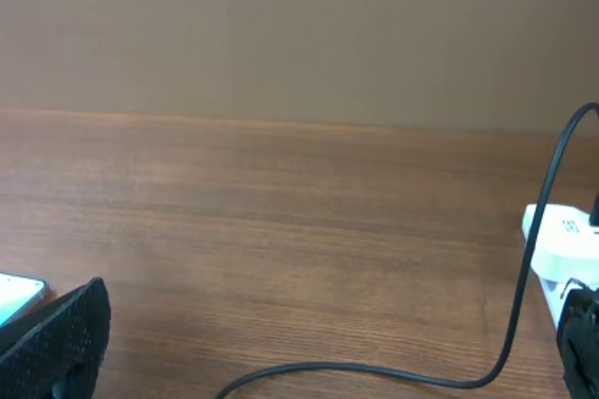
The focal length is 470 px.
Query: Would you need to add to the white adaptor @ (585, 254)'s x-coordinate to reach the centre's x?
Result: no
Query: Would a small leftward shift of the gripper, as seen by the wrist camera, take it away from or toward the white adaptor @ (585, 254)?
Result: away from
